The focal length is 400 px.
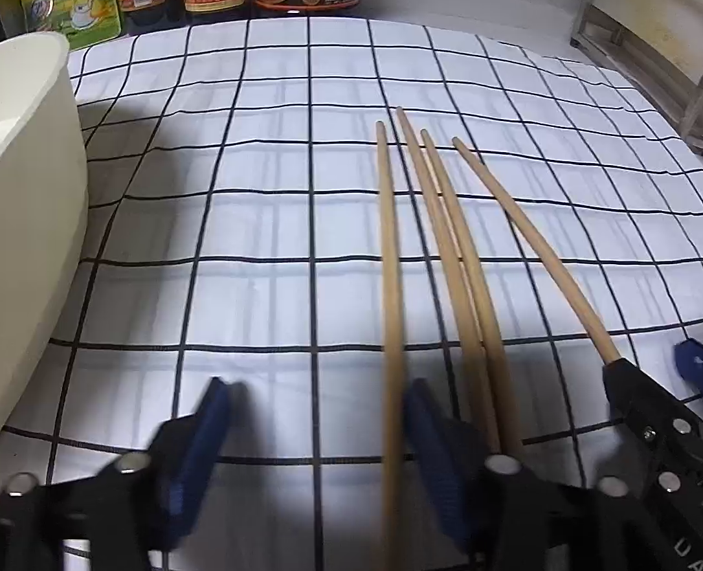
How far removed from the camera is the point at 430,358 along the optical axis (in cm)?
13.5

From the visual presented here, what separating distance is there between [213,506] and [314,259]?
0.321ft

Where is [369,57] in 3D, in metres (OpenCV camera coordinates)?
(0.016, -0.164, 0.253)

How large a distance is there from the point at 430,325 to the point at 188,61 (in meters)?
0.254

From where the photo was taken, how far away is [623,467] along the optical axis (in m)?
0.114

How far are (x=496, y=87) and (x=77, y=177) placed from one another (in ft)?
0.876

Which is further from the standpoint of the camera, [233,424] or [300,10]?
[300,10]

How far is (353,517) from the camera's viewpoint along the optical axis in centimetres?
10.4

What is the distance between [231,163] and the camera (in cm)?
18.5

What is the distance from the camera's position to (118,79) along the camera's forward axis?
0.764 feet

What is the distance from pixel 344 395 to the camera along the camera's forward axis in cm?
12.6

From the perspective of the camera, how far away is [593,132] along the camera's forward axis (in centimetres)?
23.5

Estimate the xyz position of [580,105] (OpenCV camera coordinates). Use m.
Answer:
(0.186, -0.142, 0.254)

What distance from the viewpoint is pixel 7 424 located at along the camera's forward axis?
100 millimetres

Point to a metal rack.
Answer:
(655, 46)

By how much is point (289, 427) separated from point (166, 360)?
49mm

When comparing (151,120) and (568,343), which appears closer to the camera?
(568,343)

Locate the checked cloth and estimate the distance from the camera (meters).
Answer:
(253, 215), 0.166 meters

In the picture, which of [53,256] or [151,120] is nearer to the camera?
[53,256]
